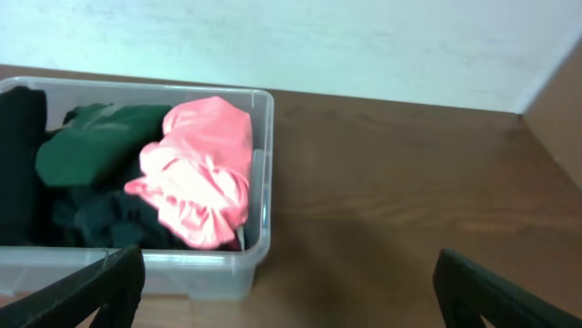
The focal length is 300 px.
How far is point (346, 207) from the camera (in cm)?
47.3
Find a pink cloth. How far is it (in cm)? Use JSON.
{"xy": [193, 185], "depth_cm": 30.0}
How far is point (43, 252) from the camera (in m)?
0.247
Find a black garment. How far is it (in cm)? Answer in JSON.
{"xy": [23, 101], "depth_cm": 32.3}
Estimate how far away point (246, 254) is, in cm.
26.4
